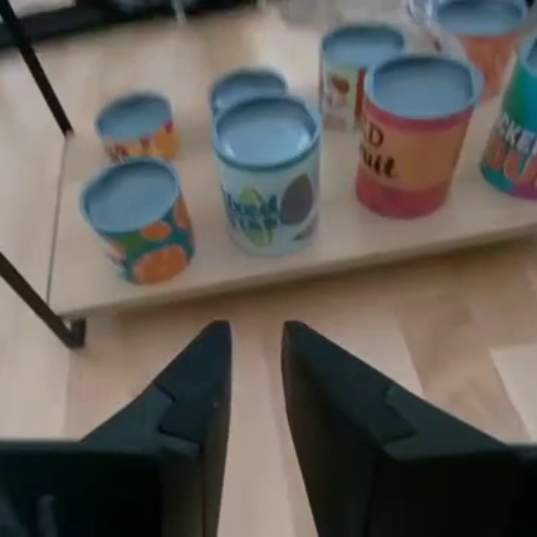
Q: Can you estimate how wide the can at [267, 169] actually is?
A: Approx. 0.057 m
Q: Can you tell how far the can at [267, 169] is from the camera?
A: Approx. 0.262 m
Q: Figure out the length of the can at [267, 169].
A: Approx. 0.101 m
